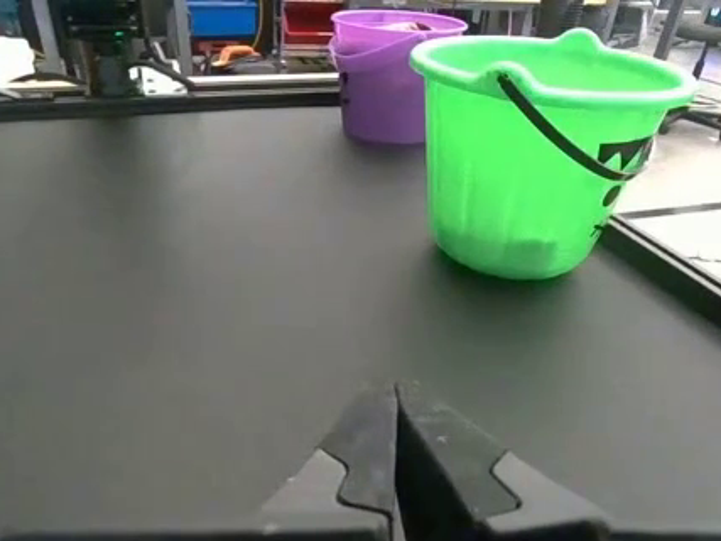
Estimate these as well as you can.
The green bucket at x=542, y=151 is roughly 13 cm across.
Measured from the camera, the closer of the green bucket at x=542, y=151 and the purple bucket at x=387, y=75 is the green bucket.
